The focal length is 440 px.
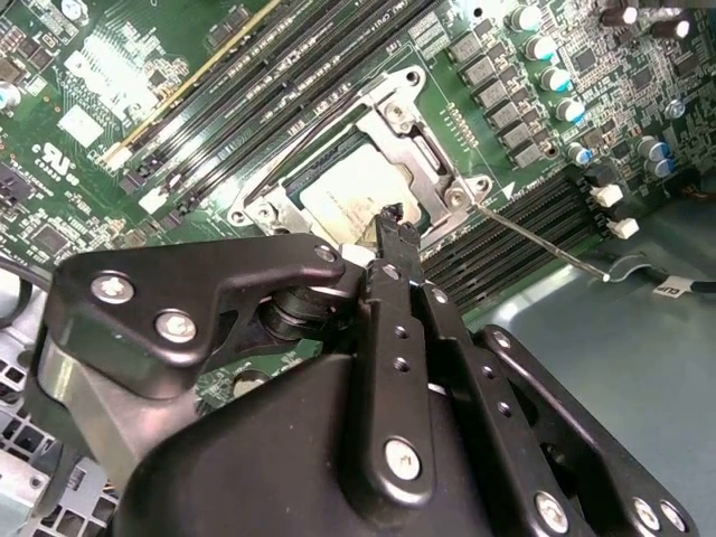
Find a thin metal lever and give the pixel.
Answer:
(537, 241)

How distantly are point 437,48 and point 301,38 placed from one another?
0.05 metres

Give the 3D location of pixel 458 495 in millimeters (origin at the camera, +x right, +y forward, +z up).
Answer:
(16, 70, -36)

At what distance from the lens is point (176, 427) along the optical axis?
0.07m

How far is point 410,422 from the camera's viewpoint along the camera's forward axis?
71 mm

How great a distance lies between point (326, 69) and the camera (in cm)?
16.8

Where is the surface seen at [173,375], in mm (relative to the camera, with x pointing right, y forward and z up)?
(-28, 66, -16)

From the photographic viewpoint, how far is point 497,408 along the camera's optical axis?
84 millimetres

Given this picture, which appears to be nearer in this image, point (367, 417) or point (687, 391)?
point (367, 417)

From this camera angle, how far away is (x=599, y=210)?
0.628ft

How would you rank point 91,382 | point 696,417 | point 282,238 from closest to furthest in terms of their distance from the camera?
point 91,382 < point 282,238 < point 696,417

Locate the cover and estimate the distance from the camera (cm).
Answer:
(421,156), 18.2 cm

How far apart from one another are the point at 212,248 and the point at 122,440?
0.139 feet

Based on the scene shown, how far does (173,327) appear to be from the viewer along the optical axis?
70mm

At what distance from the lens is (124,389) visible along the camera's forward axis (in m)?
0.07

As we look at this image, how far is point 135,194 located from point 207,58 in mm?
65

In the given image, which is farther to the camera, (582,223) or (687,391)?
(582,223)

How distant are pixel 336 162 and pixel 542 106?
8.8 cm

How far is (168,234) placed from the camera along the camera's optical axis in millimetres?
200
